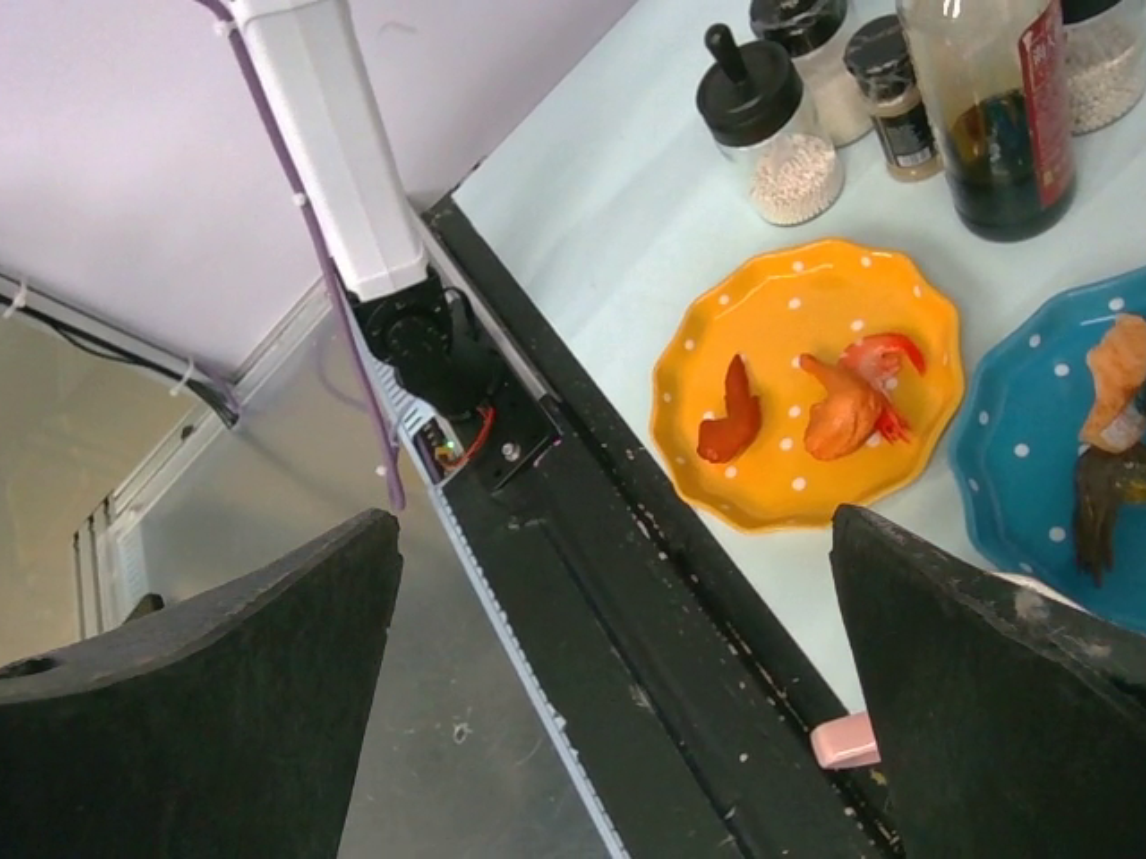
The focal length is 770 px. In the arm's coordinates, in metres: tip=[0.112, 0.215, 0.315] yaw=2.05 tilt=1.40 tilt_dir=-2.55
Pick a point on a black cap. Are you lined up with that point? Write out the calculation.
Black cap: at (751, 93)
Going straight down, the gripper lands at: (936, 710)
Gap right in the image: about -0.022 m
Gap up in the image: about 0.339 m
Image right, in the arm's axes = (cos(yaw), sin(yaw)) = (cos(2.05), sin(2.05)) = (-0.461, 0.887)
Image up, in the arm's axes = (-sin(yaw), cos(yaw)) = (-0.887, -0.461)
Move = gap right * image right + gap up * image up = -0.022 * (-0.461, 0.887) + 0.339 * (-0.887, -0.461) = (-0.291, -0.176) m
New position = tip + move = (0.112, 0.215) + (-0.291, -0.176) = (-0.179, 0.039) m
Distance to move = sqrt((-0.291)^2 + (-0.176)^2) = 0.340 m
Lined up (within 0.02 m)? 0.340 >= 0.02, so no
